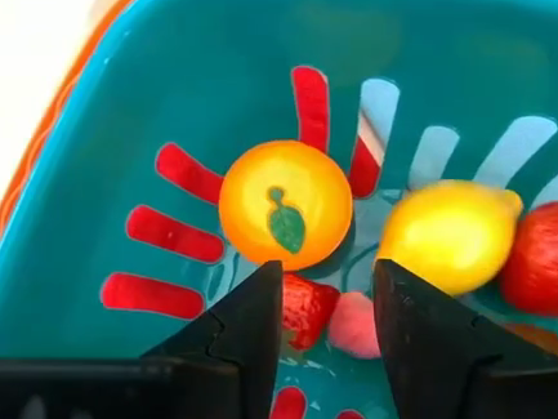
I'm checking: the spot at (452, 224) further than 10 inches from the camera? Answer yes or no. No.
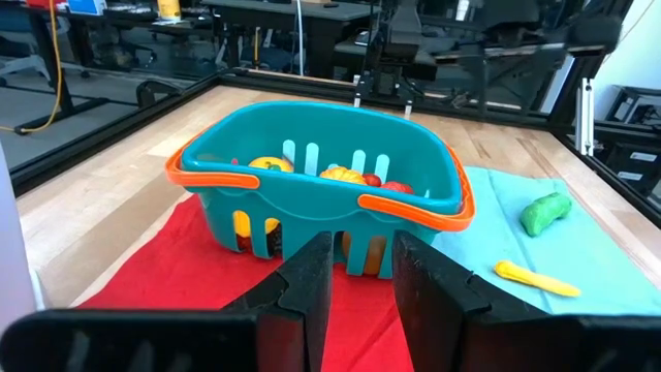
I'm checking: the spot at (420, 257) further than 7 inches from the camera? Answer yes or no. No.
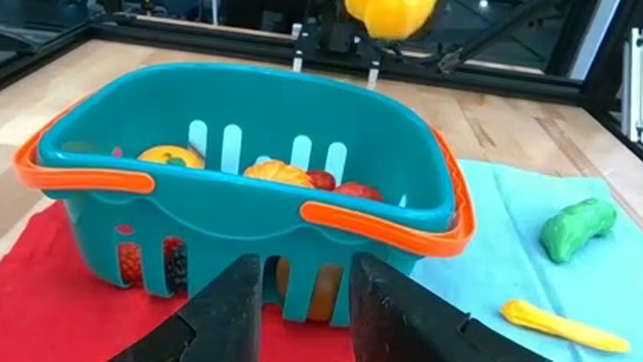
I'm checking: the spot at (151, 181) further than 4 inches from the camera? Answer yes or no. Yes.
